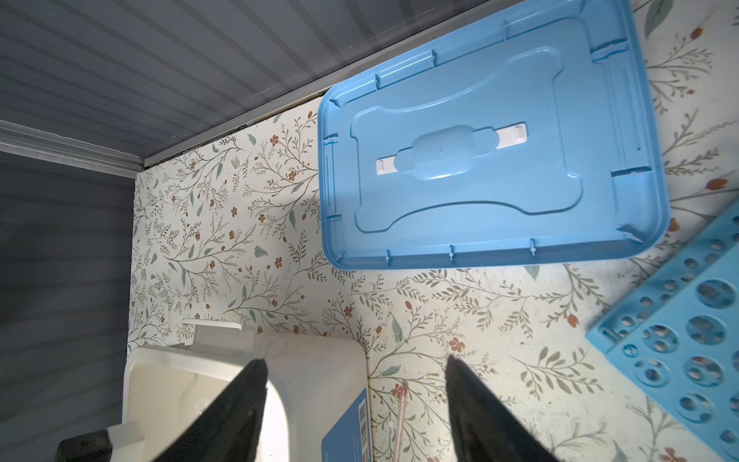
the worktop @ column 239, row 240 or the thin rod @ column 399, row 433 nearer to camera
the thin rod
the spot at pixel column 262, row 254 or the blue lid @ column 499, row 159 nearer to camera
the blue lid @ column 499, row 159
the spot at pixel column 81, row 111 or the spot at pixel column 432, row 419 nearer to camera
the spot at pixel column 432, row 419
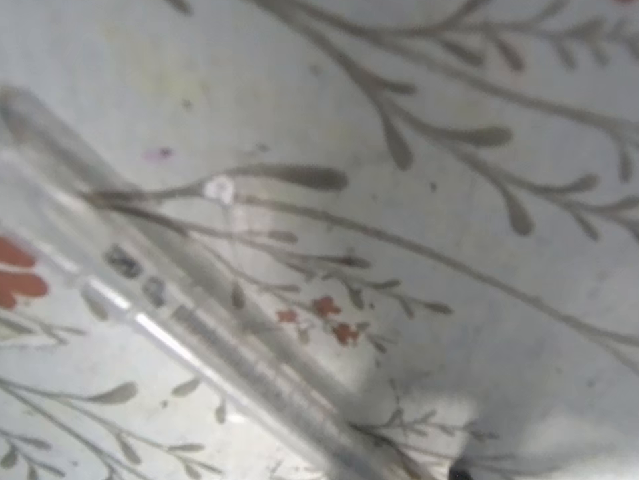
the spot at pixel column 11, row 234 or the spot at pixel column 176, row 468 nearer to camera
the spot at pixel column 11, row 234
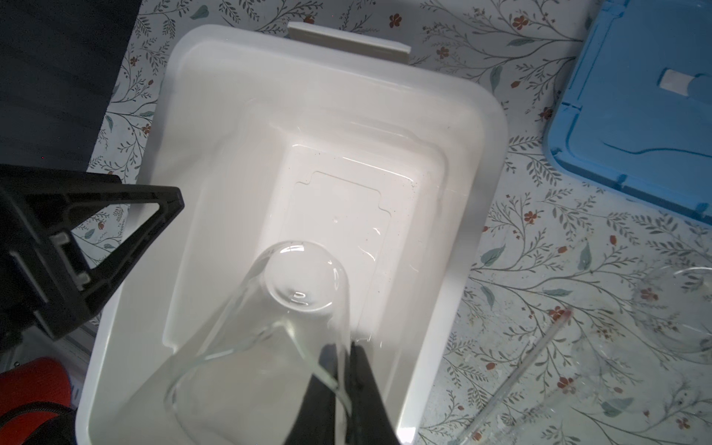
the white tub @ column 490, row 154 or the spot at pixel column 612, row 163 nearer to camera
the white tub @ column 490, row 154
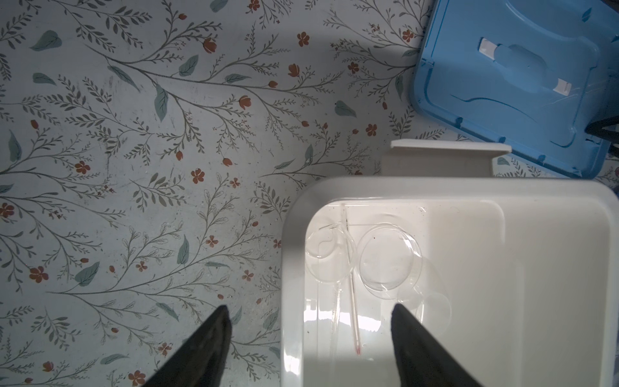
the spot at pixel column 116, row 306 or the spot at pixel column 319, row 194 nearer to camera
the spot at pixel column 319, row 194
